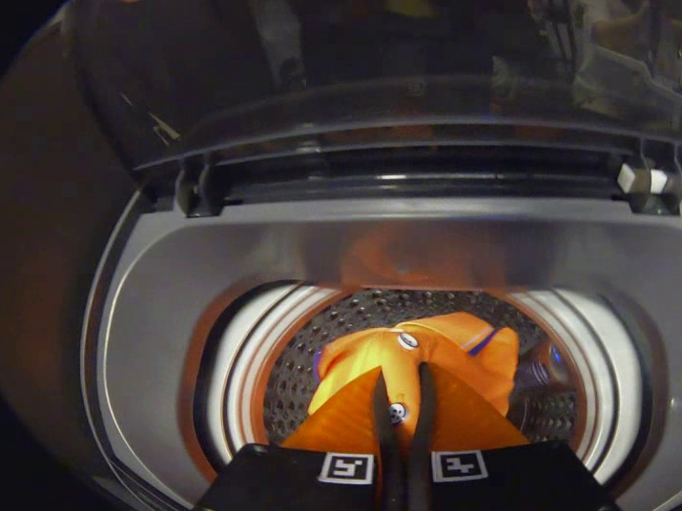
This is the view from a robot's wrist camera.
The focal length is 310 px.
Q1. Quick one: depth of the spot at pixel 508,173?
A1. about 11.1 cm

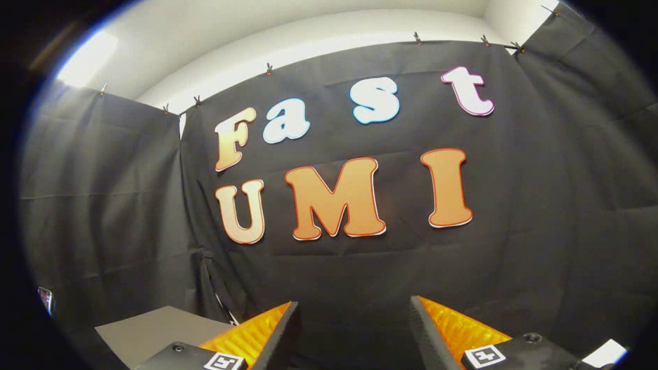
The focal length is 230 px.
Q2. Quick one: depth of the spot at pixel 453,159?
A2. about 74.5 cm

